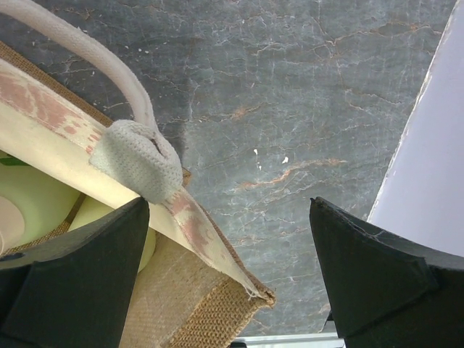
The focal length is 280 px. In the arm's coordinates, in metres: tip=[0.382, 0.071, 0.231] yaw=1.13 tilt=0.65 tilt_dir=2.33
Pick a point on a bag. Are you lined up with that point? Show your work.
Bag: at (196, 295)
Going straight down, the gripper lands at: (183, 140)
Gap right in the image ≈ -0.017 m (measured parallel to the ground, though from here the point appears right of the landing spot)
Gap up in the image ≈ -0.064 m
Image right, in the arm's axes = (cos(yaw), sin(yaw)) = (cos(1.13), sin(1.13)) = (0.427, 0.904)
Image up, in the arm's axes = (-sin(yaw), cos(yaw)) = (-0.904, 0.427)
Move = gap right × image right + gap up × image up = -0.017 × (0.427, 0.904) + (-0.064) × (-0.904, 0.427) = (0.051, -0.043) m
New position = tip + move = (0.382, 0.071) + (0.051, -0.043) = (0.433, 0.028) m
Distance to move = √(0.051² + (-0.043)²) = 0.067 m
Lined up (within 0.02 m)? 0.067 ≥ 0.02, so no
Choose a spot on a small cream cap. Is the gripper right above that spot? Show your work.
Small cream cap: at (11, 220)
Going straight down, the gripper lands at: (183, 140)
Gap right in the image ≈ -0.130 m
Gap up in the image ≈ -0.024 m
Image right, in the arm's axes = (cos(yaw), sin(yaw)) = (cos(1.13), sin(1.13)) = (0.427, 0.904)
Image up, in the arm's axes = (-sin(yaw), cos(yaw)) = (-0.904, 0.427)
Move = gap right × image right + gap up × image up = -0.130 × (0.427, 0.904) + (-0.024) × (-0.904, 0.427) = (-0.034, -0.128) m
New position = tip + move = (0.382, 0.071) + (-0.034, -0.128) = (0.348, -0.057) m
Distance to move = √((-0.034)² + (-0.128)²) = 0.132 m
Lined up (within 0.02 m)? 0.132 ≥ 0.02, so no
